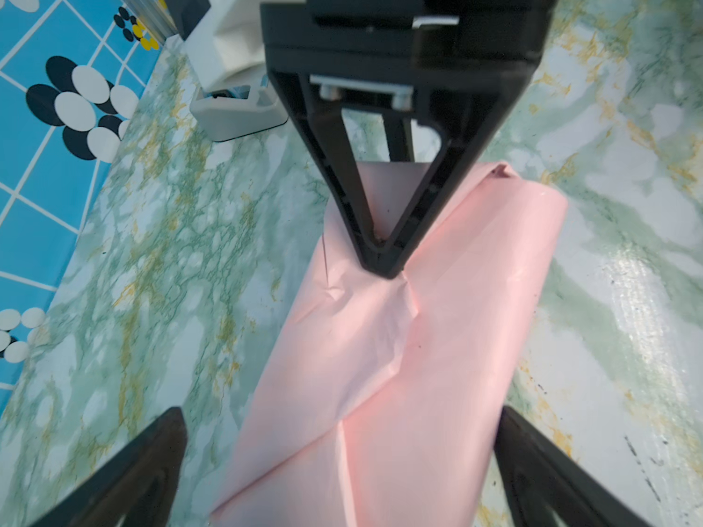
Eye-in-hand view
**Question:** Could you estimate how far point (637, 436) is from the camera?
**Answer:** Measured from the camera, point (637, 436) is 18.9cm away.

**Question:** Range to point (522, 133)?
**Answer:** The camera sees point (522, 133) at a depth of 27.3cm.

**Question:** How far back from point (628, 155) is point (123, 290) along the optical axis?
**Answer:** The distance from the camera to point (123, 290) exceeds that to point (628, 155) by 11.5cm.

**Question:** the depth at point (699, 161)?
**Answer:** The estimated depth of point (699, 161) from the camera is 22.6cm.

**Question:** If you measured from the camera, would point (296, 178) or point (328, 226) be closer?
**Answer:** Between point (328, 226) and point (296, 178), the nearer to the camera turns out to be point (328, 226).

